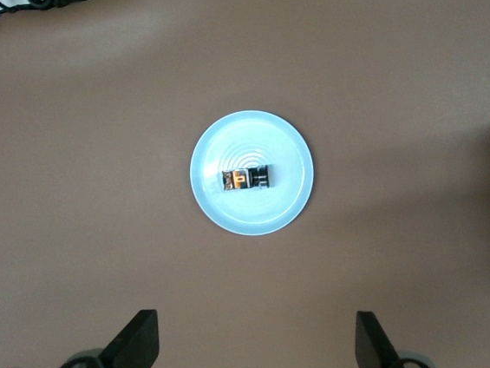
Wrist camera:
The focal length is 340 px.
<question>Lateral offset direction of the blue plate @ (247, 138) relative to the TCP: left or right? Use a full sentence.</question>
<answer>To center on the blue plate @ (247, 138), the arm must translate left.</answer>
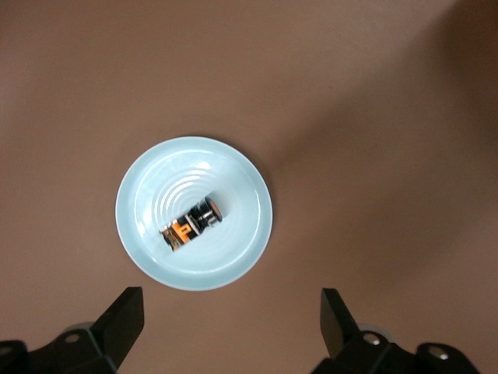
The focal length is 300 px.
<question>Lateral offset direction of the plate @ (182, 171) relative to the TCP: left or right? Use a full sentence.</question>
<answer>To center on the plate @ (182, 171), the arm must translate left.</answer>
